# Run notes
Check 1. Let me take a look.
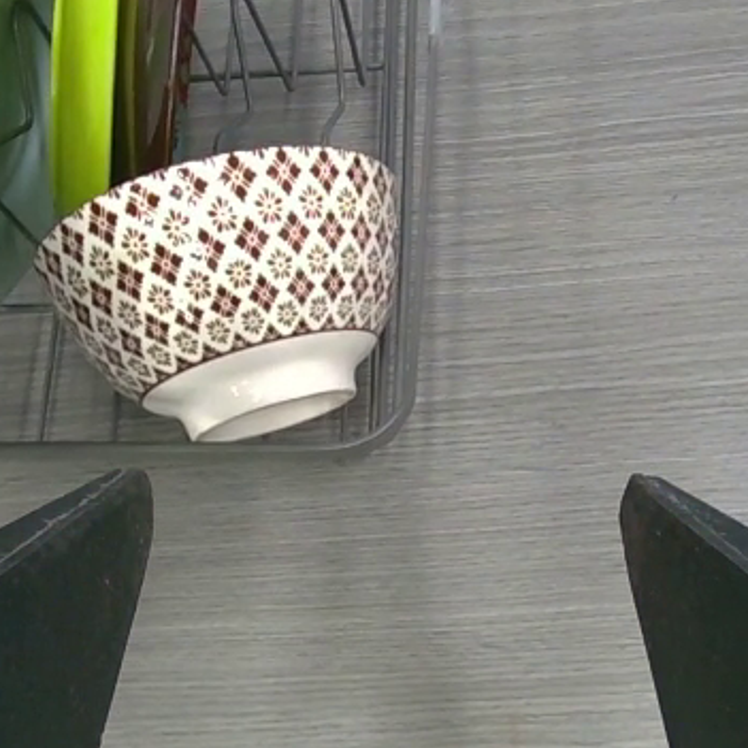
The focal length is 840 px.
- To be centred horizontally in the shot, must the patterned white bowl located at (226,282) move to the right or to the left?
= right
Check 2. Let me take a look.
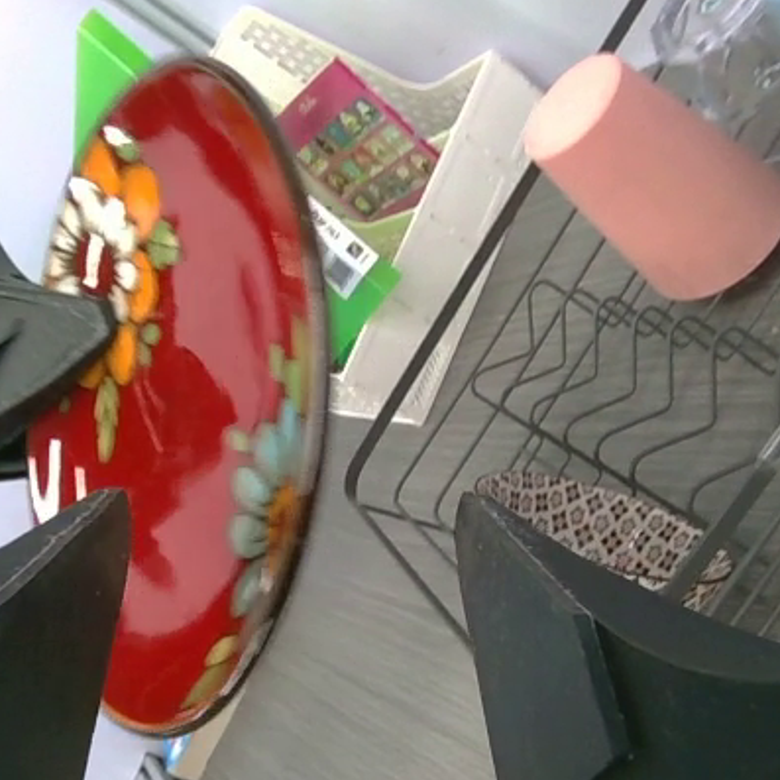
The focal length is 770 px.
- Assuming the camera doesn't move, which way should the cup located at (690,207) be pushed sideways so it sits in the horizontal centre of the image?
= left
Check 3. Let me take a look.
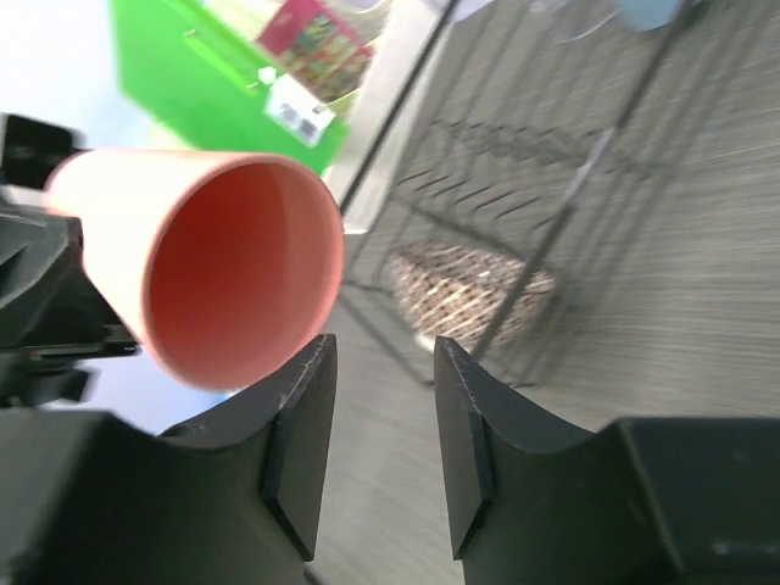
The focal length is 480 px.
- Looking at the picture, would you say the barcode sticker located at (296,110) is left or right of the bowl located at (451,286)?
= left
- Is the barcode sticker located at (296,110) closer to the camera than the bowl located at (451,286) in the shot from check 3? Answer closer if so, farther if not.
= farther
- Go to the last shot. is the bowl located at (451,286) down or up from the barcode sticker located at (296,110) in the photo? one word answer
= down
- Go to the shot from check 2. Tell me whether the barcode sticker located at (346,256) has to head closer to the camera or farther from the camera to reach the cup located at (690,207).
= closer
